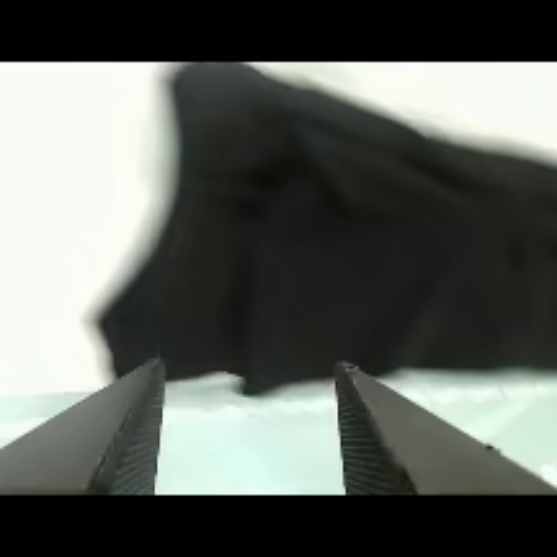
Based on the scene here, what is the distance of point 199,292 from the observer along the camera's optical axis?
35.1cm

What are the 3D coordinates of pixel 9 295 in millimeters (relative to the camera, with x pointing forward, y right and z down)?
(309, -136, 8)

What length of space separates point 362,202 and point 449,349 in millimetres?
130

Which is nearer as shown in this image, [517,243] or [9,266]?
[9,266]

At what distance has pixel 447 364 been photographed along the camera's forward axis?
437mm

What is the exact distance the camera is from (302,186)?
0.362 meters

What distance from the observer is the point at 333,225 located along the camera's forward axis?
376 mm

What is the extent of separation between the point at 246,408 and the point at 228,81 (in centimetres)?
19.1

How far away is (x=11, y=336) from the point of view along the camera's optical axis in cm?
31.4

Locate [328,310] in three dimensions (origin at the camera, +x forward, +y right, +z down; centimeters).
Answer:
(38.6, 3.1, 2.0)

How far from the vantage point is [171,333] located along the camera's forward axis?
0.349 m

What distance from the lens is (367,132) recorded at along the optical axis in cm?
37.6

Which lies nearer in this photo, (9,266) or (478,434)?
(9,266)

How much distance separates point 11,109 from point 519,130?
1.060 ft

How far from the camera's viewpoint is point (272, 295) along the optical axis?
368 mm

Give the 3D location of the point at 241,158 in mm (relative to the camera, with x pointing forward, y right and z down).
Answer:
(344, -21, -67)

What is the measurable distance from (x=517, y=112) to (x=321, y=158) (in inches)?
6.22

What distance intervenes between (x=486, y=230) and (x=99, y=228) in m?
0.255

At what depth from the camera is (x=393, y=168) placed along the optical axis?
385 mm

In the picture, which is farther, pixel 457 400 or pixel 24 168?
pixel 457 400

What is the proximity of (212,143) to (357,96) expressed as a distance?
0.098 metres
